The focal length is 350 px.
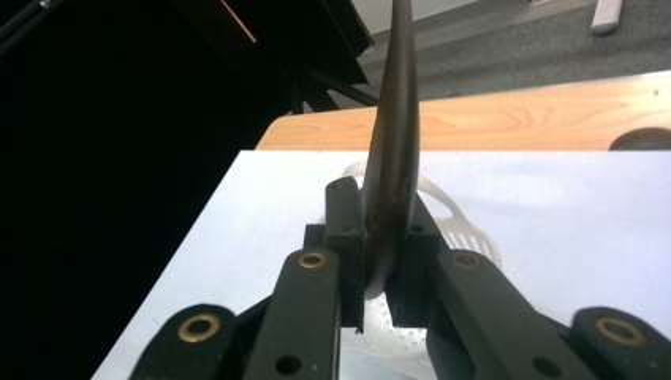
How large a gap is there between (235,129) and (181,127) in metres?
0.21

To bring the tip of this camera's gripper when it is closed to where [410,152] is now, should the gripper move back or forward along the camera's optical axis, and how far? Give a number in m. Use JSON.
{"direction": "back", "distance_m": 0.042}

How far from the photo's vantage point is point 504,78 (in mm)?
1214

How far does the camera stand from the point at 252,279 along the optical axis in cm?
41.5

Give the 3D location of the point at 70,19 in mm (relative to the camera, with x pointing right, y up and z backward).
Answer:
(-713, 457, -921)

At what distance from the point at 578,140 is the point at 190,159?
3.752 feet

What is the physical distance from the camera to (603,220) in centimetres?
24.6

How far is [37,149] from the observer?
2.900 feet

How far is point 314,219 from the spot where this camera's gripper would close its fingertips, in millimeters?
306

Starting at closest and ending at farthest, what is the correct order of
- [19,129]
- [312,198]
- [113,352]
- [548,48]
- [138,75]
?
[312,198]
[113,352]
[19,129]
[138,75]
[548,48]

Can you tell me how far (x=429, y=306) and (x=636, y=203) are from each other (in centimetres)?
25.1

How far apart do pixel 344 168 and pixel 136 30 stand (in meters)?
0.98

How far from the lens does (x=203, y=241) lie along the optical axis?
51.7 centimetres

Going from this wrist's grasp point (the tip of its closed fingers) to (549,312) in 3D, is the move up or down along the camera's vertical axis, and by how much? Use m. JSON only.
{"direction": "down", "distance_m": 0.078}

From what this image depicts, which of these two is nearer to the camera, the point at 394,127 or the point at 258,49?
the point at 394,127

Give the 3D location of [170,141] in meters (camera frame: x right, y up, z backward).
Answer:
(-0.546, 0.158, -1.137)

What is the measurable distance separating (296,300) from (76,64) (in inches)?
46.42

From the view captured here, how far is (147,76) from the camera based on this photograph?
107.4cm

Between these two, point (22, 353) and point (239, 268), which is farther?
point (22, 353)

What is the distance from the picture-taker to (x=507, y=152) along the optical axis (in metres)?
0.32

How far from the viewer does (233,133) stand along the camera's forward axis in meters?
1.31

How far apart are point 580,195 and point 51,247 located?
3.797 feet

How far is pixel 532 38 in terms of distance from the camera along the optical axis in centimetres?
125.0

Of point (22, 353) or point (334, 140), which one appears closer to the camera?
point (334, 140)

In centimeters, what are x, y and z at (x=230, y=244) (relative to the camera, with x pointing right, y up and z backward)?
(-14.5, -7.7, -47.7)

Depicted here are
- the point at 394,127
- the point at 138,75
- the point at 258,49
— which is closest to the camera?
the point at 394,127

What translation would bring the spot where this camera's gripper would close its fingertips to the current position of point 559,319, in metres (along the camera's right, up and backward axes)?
(0.141, -0.080, -0.116)
